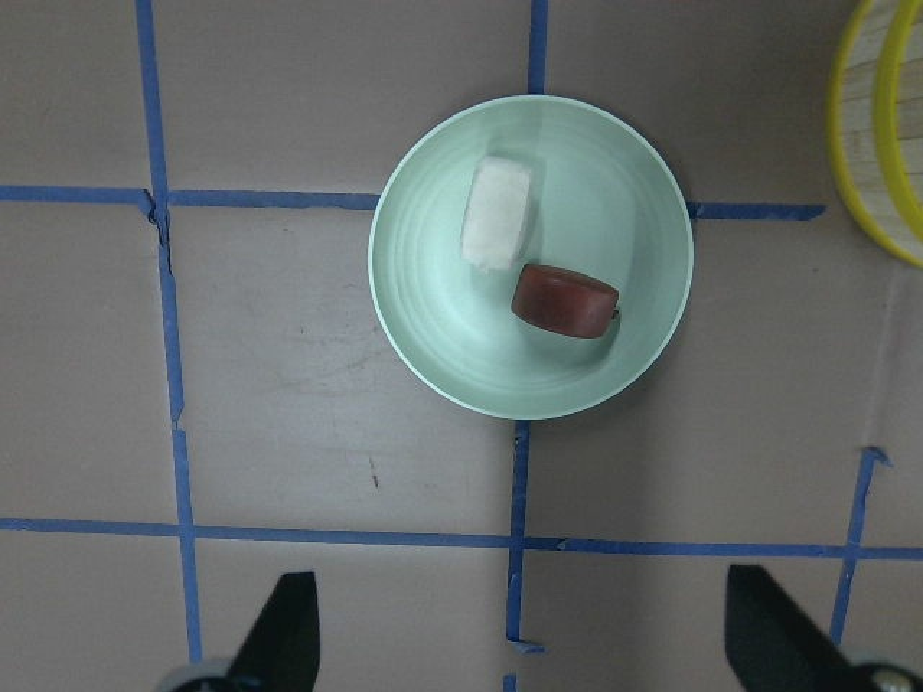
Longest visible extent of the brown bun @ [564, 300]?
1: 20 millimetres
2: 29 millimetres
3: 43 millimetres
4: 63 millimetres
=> 4: 63 millimetres
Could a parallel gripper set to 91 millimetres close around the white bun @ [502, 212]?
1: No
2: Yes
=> 2: Yes
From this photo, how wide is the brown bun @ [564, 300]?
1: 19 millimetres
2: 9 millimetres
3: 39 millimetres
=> 3: 39 millimetres
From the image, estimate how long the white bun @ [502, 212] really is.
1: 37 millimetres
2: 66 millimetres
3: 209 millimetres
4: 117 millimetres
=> 2: 66 millimetres
